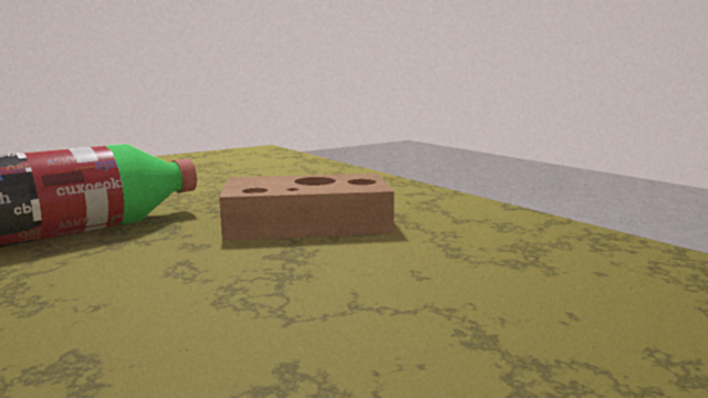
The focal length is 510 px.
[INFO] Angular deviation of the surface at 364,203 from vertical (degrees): 0°
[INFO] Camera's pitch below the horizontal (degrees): 14°
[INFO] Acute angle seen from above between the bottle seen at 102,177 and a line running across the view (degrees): 41°
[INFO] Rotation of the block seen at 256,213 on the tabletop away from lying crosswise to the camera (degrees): 8°
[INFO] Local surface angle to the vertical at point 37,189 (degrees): 20°
